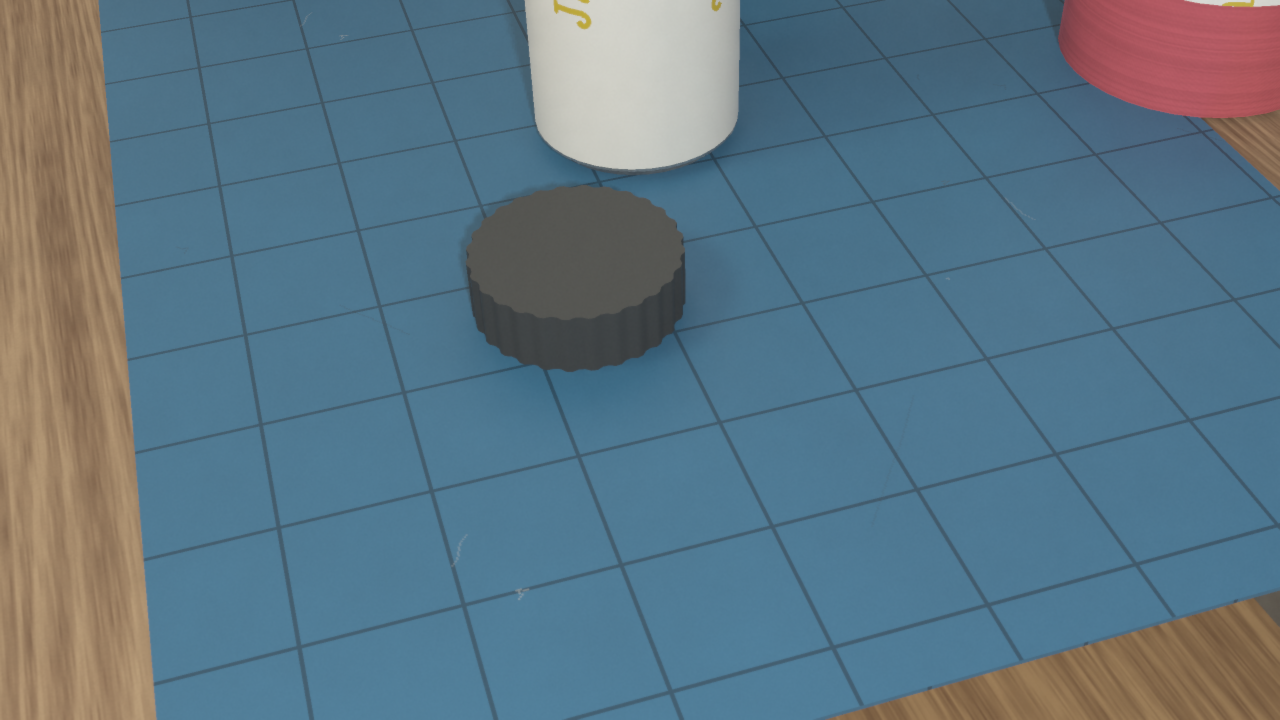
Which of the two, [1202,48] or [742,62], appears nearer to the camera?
[1202,48]

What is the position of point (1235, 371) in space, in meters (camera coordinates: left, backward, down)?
(-0.157, -0.400, 0.003)

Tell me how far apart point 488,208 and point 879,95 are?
0.457 ft

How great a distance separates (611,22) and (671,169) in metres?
0.06

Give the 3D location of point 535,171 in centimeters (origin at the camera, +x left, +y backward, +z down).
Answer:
(3.3, -47.9, -6.0)

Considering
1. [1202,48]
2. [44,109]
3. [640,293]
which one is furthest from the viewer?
[44,109]

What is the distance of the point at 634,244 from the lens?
41.9cm

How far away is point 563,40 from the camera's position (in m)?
0.45

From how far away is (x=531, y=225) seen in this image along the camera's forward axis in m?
0.43

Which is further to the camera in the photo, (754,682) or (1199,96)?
(1199,96)

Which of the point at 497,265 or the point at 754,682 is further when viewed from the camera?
the point at 497,265

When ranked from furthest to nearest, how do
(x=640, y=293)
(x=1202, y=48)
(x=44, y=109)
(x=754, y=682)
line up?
(x=44, y=109) > (x=1202, y=48) > (x=640, y=293) > (x=754, y=682)

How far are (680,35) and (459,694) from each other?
0.21 metres

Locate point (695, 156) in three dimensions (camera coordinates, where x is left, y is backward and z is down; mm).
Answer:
(-17, -473, -63)

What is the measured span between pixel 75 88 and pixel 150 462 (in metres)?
0.20

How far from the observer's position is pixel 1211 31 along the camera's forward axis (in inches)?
18.51

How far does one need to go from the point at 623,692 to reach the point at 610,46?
198 millimetres

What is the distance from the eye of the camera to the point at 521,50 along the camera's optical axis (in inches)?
21.04

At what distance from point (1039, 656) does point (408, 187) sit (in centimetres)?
24.4

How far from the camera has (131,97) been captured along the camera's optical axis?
20.42 inches

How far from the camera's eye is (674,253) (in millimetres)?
415

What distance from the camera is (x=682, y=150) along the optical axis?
1.537ft

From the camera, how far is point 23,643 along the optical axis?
13.64 inches
